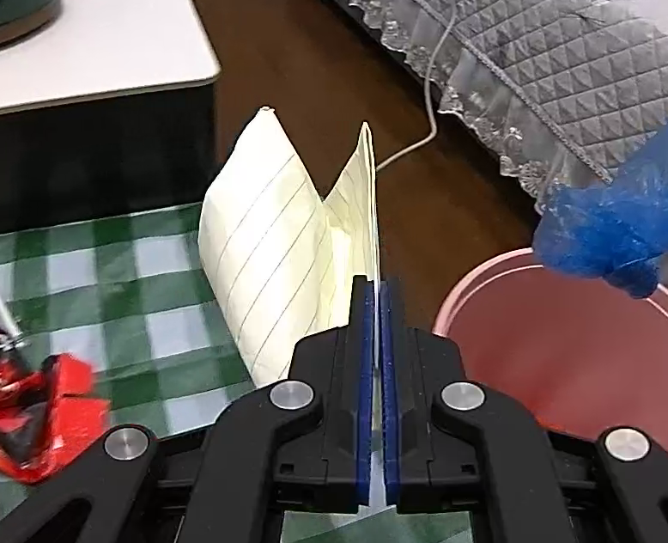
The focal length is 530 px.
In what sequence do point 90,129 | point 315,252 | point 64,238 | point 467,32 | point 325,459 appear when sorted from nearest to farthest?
point 325,459
point 315,252
point 90,129
point 64,238
point 467,32

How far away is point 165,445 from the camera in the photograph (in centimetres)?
7.8

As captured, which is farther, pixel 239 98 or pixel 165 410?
pixel 239 98

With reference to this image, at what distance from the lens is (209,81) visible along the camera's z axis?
0.998 feet

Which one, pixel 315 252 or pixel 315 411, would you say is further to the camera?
pixel 315 252

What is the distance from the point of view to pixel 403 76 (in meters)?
1.21

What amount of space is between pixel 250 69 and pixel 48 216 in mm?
952

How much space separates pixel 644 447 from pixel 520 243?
0.83 metres

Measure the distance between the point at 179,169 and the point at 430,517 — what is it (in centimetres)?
26.3

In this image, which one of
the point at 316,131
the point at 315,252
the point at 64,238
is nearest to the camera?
the point at 315,252

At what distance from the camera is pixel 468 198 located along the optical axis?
922mm

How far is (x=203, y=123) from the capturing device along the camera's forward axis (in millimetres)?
326

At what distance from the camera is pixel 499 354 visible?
498 millimetres

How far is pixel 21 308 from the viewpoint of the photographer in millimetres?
285

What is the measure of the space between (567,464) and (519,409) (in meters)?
0.01

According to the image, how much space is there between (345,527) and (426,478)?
0.612 feet

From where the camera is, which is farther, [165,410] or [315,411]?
[165,410]

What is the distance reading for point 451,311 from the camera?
378 mm

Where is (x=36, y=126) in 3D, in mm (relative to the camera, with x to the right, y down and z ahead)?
(-183, -78, 277)

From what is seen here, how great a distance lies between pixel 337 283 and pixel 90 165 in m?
0.24

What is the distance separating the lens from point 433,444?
78 millimetres

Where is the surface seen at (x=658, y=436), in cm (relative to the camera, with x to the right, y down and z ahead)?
(28.3, 16.5, 39.7)

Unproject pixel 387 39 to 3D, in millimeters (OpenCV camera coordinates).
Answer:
(114, -502, 1065)
